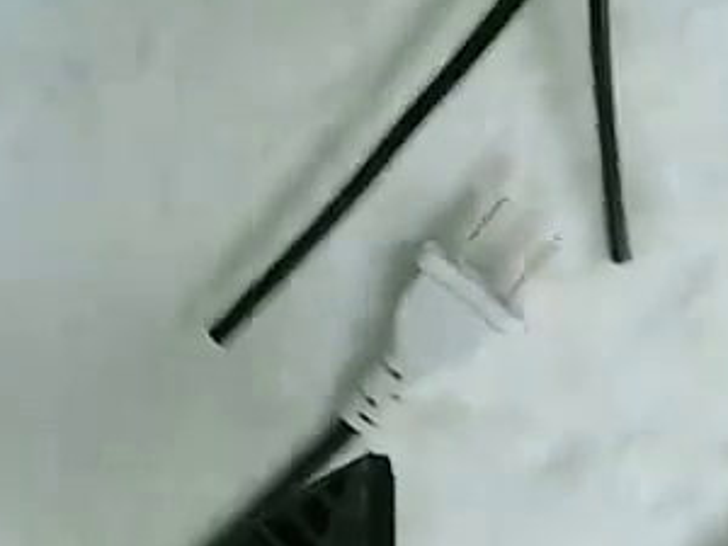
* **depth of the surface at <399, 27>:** 22.5 centimeters
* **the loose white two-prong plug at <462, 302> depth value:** 23.2 centimeters
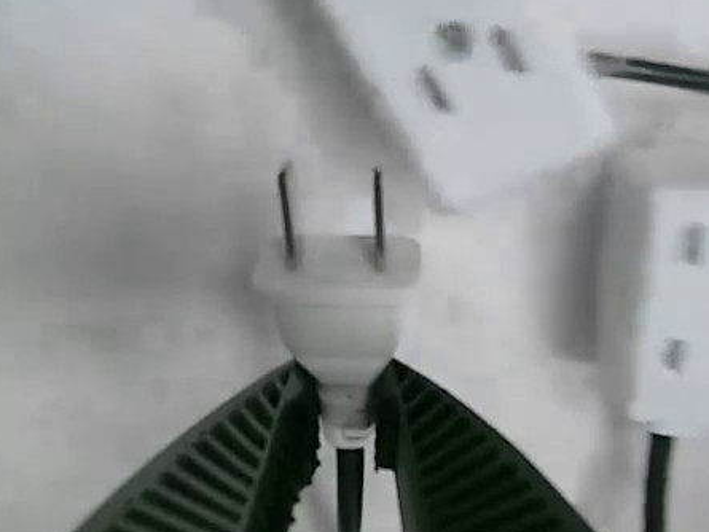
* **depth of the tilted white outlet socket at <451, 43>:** 10.6 centimeters
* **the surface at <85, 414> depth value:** 16.2 centimeters
